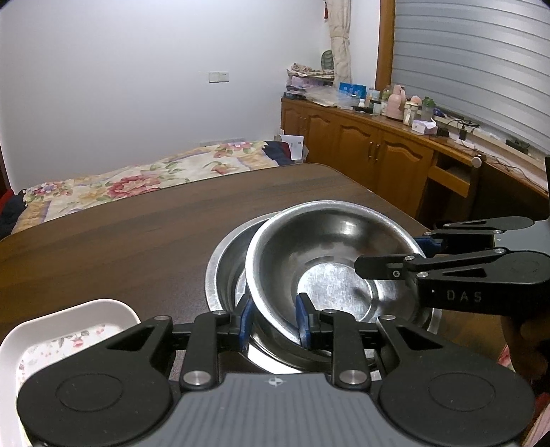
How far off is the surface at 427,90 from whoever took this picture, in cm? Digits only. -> 147.8
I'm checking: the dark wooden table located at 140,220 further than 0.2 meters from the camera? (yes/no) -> yes
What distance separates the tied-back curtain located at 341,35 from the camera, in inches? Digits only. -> 70.5
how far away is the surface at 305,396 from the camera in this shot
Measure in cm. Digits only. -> 5.4
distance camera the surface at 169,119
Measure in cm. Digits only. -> 195.3
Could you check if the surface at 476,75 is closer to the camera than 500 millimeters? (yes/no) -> no
